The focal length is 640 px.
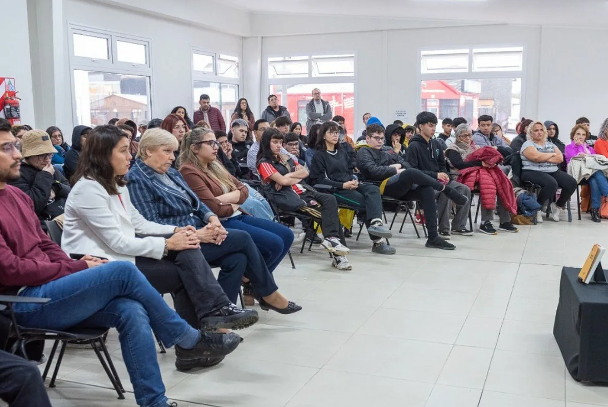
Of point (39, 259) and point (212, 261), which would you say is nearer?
point (39, 259)

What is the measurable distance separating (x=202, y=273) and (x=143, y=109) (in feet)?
25.6

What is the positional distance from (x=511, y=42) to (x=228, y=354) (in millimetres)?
10338

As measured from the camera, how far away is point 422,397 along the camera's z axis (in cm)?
265

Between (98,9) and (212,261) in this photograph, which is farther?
(98,9)

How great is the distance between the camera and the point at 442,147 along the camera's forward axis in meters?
7.28

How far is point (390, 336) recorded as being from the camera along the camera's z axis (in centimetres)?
340

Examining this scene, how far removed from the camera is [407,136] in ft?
27.9

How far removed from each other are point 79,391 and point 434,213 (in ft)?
12.5

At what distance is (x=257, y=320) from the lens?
9.35ft

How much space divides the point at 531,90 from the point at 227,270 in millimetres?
9936

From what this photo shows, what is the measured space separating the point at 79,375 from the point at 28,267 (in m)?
0.89

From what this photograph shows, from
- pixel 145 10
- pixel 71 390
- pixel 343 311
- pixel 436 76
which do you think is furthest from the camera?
pixel 436 76

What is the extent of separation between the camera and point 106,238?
2.68m

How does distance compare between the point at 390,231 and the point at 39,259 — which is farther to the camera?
the point at 390,231

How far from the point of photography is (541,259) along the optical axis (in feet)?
17.4

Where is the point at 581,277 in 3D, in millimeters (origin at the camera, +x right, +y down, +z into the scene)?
(1311, 350, 3035)

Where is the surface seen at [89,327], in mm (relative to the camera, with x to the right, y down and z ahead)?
(-789, 456, 2328)

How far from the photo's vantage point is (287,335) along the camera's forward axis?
3434 millimetres

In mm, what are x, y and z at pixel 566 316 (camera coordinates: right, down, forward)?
(1254, 539, 3062)

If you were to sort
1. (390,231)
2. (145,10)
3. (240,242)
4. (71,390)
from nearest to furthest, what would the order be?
(71,390), (240,242), (390,231), (145,10)

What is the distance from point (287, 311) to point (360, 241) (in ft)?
8.49

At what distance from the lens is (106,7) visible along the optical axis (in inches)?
357
